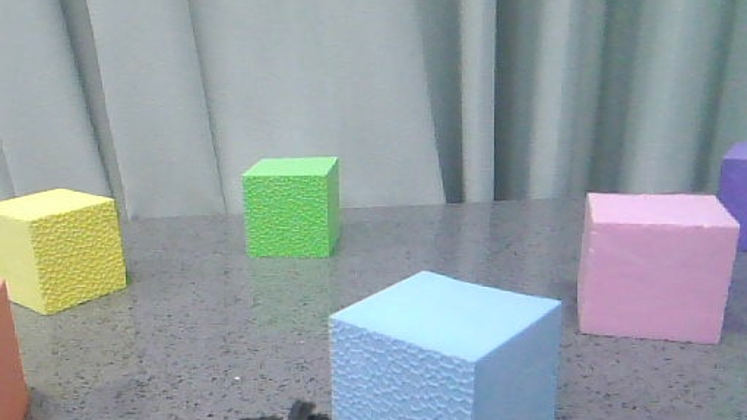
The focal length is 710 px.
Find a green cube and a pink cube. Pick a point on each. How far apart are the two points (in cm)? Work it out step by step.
Green cube: pixel (291, 193), depth ≈ 49.8 cm
Pink cube: pixel (658, 252), depth ≈ 34.4 cm
Gap across the image ≈ 18.0 cm
Depth gap = 49.8 − 34.4 = 15.4 cm
Total distance = √(gap across the image² + depth gap²) = √(18.0² + 15.4²) = 23.7 cm
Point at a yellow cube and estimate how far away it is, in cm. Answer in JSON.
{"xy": [51, 240], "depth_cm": 43.0}
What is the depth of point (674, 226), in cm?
33.8
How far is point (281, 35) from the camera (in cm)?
59.9
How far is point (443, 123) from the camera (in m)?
0.63
